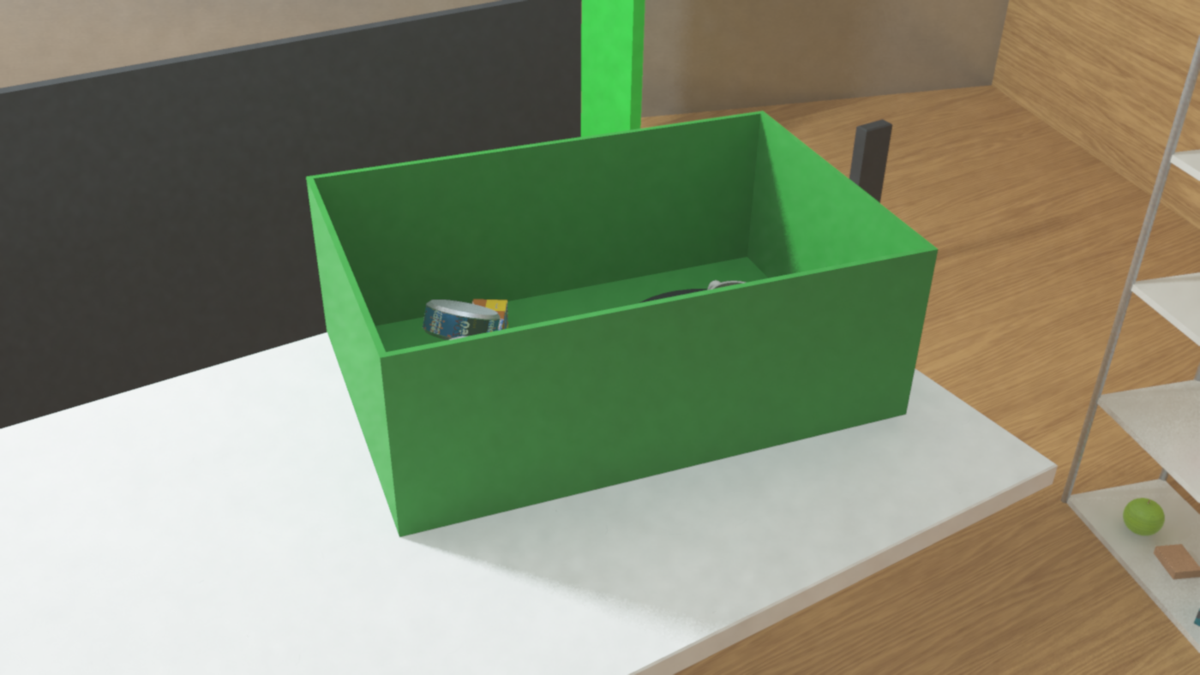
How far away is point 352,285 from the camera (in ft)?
3.879

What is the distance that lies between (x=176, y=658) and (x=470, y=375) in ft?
1.197

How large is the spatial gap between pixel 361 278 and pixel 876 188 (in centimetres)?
214.7

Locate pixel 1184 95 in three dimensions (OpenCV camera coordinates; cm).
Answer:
(105.0, -43.5, 213.2)

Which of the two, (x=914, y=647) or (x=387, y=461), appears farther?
(x=914, y=647)

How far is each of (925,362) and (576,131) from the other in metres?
1.474

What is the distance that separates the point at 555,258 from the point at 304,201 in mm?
474

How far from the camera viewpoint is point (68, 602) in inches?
44.00

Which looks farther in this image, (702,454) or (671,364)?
(702,454)

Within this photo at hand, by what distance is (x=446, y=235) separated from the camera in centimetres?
148.9

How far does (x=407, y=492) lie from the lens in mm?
1171

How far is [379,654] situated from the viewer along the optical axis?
42.14 inches

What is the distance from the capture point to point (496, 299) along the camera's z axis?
61.66 inches

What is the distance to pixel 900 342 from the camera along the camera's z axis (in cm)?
131.5

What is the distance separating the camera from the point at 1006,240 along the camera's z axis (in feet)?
12.103

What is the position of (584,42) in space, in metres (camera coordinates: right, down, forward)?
(-0.052, -0.970, 3.893)

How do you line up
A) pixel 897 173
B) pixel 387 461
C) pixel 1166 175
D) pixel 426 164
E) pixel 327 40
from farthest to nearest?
pixel 897 173, pixel 1166 175, pixel 327 40, pixel 426 164, pixel 387 461

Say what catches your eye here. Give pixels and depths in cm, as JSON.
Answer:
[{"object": "can", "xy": [458, 319], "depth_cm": 130.9}]
